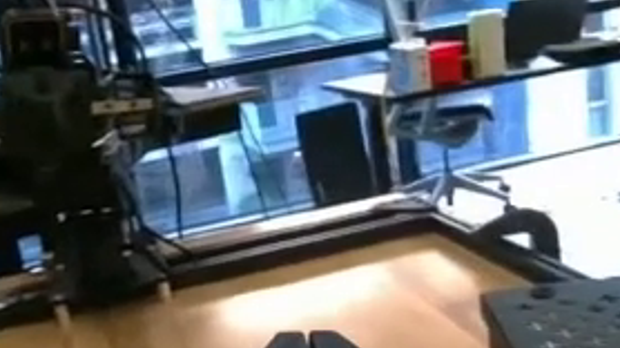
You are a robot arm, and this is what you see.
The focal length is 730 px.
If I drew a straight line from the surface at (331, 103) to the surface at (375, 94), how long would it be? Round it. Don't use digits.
One hundred twenty-eight centimetres.
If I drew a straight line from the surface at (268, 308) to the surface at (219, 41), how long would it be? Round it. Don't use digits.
Three hundred twenty-four centimetres.
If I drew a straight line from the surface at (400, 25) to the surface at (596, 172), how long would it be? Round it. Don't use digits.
One hundred thirty-five centimetres.
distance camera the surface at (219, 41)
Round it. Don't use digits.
Three hundred seventy-eight centimetres.
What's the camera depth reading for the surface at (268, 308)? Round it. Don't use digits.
Sixty-seven centimetres.
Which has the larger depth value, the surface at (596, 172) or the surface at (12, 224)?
The surface at (596, 172).
